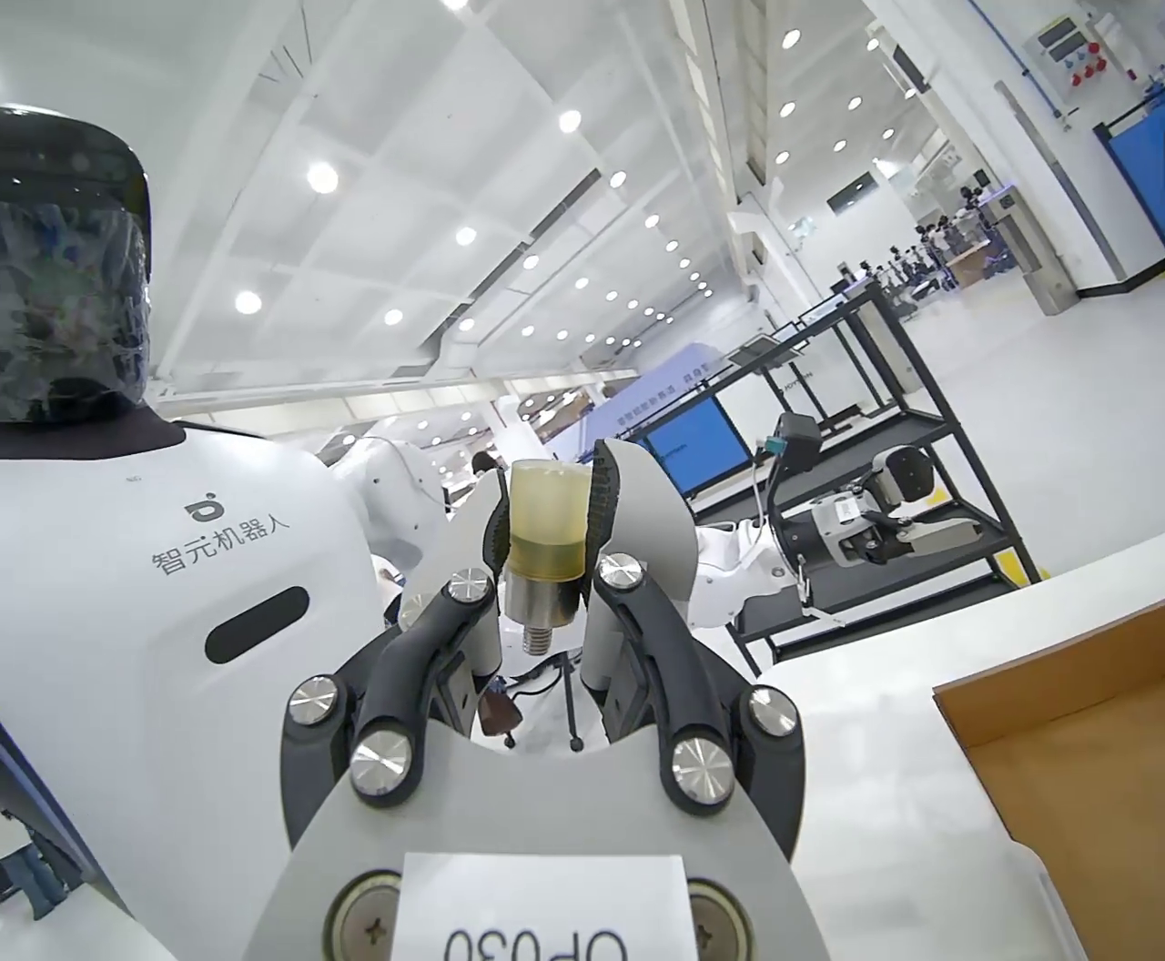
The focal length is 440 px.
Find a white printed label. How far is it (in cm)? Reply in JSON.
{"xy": [462, 905], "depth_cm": 4.8}
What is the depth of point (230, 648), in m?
0.26
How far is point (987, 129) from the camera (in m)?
2.62
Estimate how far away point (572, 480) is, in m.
0.12
